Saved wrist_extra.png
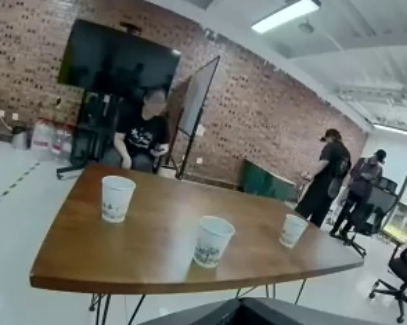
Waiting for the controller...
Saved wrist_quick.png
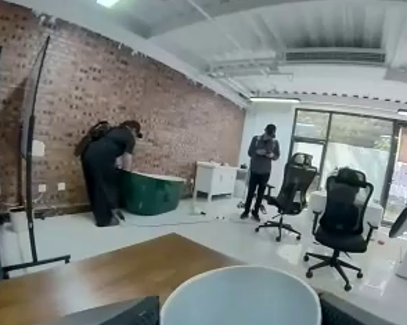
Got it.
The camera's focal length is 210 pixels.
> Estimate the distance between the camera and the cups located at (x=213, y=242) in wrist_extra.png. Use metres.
0.39
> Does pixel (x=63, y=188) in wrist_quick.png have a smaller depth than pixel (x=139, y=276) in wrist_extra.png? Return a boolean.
False
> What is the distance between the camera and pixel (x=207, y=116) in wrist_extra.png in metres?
3.53
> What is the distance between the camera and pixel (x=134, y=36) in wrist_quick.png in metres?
3.18
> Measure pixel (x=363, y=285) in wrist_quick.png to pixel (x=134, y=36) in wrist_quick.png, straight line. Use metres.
4.56
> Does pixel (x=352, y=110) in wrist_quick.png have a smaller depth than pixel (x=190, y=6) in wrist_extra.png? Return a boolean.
False
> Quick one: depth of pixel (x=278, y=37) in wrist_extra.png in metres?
3.46
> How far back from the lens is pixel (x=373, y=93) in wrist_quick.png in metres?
3.72
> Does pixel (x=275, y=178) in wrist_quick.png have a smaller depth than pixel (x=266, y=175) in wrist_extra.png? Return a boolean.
False
